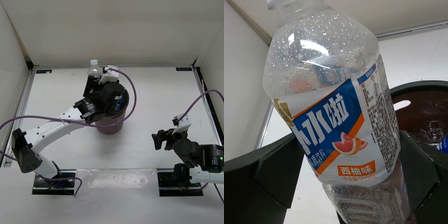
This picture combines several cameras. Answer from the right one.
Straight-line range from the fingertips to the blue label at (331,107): 55 millimetres.
